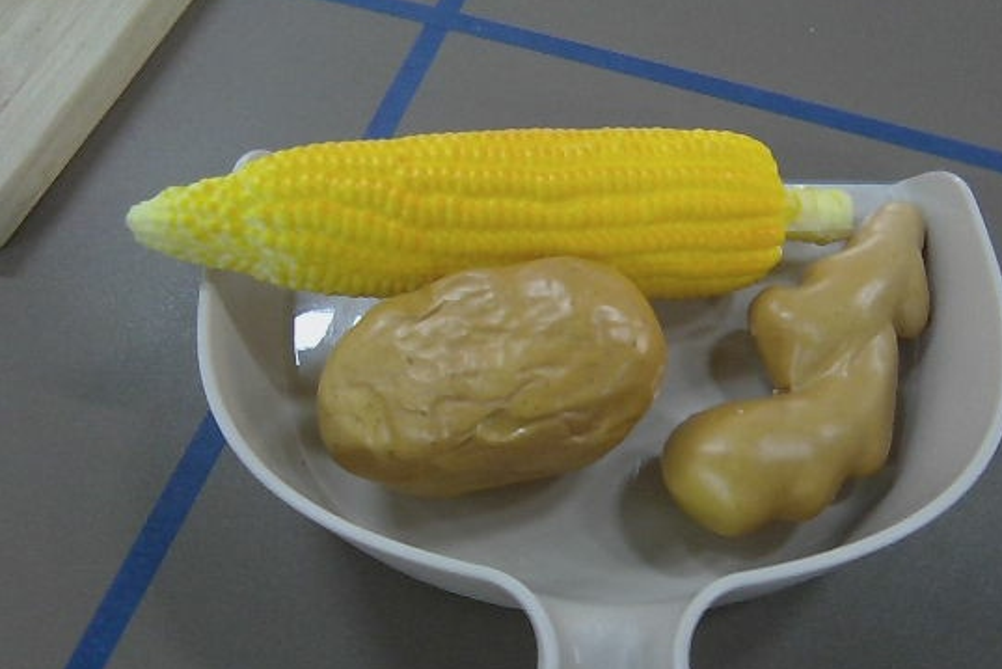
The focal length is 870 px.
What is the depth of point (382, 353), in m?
0.206
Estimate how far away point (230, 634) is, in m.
0.236
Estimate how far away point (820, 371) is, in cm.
23.4
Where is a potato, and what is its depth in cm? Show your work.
Pixel: (492, 377)
Edge pixels: (319, 410), (665, 343)
Span in pixels = √((665 − 319)² + (410 − 343)²) = 352 px
Actual span ≈ 8.5 cm
Distance from the camera = focal length × actual span / span in pixels = 870 × 8.5 / 352 = 21.0 cm
